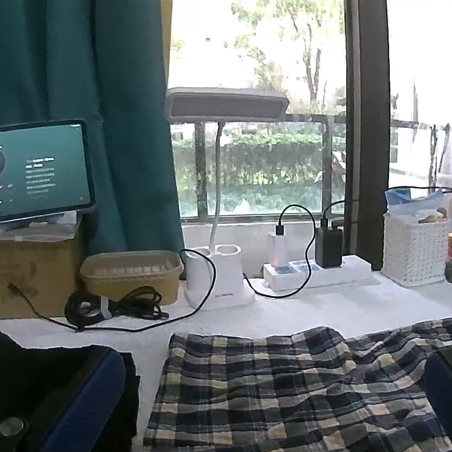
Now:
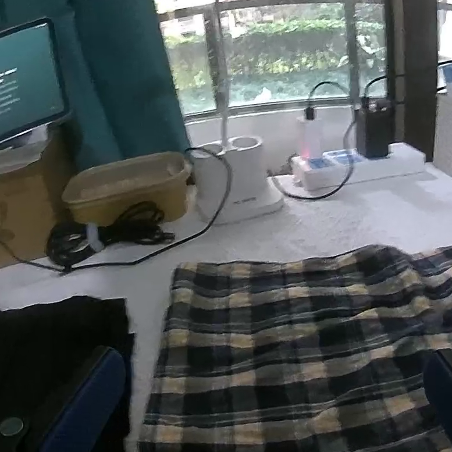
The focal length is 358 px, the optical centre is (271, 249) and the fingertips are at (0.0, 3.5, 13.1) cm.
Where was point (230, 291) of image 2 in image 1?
[212, 354]
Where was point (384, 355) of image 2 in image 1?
[319, 393]
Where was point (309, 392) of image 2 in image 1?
[266, 415]
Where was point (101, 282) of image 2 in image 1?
[110, 341]
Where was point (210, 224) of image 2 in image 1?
[196, 309]
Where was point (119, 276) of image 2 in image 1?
[125, 338]
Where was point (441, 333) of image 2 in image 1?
[363, 383]
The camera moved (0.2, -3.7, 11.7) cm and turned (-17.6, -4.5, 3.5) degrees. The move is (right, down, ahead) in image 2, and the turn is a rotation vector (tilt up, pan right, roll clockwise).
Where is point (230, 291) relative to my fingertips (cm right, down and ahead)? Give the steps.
In image 1: (212, 354)
Lens distortion: too large to triangulate
Depth by eye ≈ 29.0 cm
Right of the camera = (x - centre x) · depth / focal length = (230 - 271) · 29.0 / 358 = -3.3 cm
Down from the camera = (y - centre y) · depth / focal length = (291 - 249) · 29.0 / 358 = 3.4 cm
Offset = (right, down, depth) - fingertips = (-3.3, 3.4, 29.0) - (0.0, 3.5, 13.1) = (-3.3, -0.1, 15.9) cm
Between the fingers? no
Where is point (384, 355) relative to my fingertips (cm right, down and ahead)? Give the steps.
In image 1: (319, 393)
Lens distortion: too large to triangulate
Depth by eye ≈ 22.1 cm
Right of the camera ≈ 7.4 cm
Down from the camera ≈ 7.0 cm
Offset = (right, down, depth) - fingertips = (7.4, 7.0, 22.1) - (0.0, 3.5, 13.1) = (7.4, 3.5, 9.0) cm
Between the fingers? no
